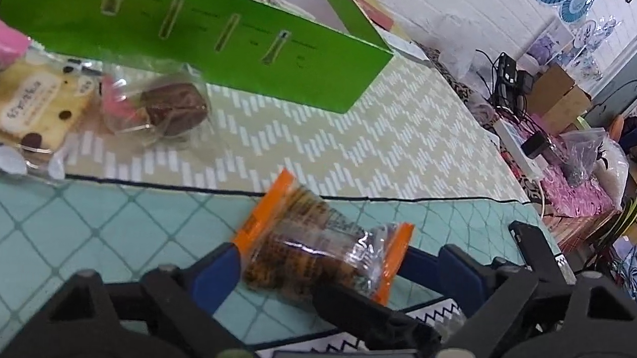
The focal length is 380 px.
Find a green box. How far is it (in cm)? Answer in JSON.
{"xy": [84, 4], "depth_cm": 15.5}
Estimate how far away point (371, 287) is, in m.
0.163
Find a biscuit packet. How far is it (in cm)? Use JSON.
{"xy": [294, 242], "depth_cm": 16.2}
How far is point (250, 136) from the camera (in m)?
0.231
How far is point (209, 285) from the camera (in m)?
0.112
